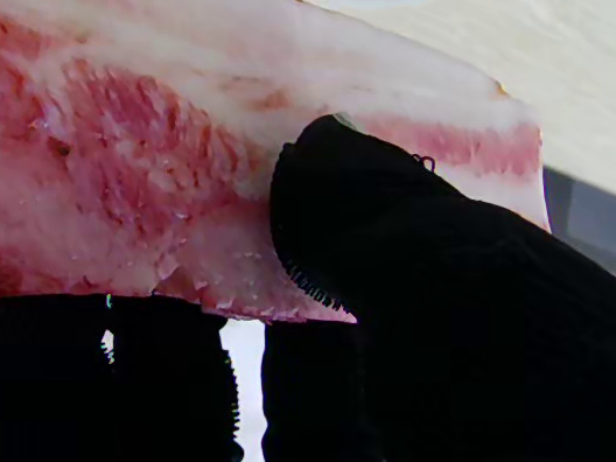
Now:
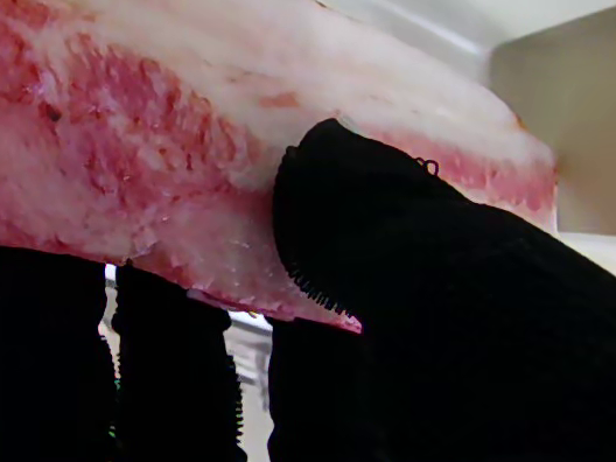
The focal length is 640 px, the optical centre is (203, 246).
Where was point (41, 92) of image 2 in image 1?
moved
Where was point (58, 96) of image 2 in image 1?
moved
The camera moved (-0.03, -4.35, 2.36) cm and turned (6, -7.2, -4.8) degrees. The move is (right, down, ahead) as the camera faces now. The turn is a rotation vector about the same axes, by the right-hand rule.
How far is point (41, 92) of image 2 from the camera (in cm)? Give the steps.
Match in image 1: it moved, so can't triangulate
Depth ≈ 8.7 cm
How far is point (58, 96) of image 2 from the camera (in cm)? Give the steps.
Match in image 1: it moved, so can't triangulate
Depth ≈ 8.8 cm
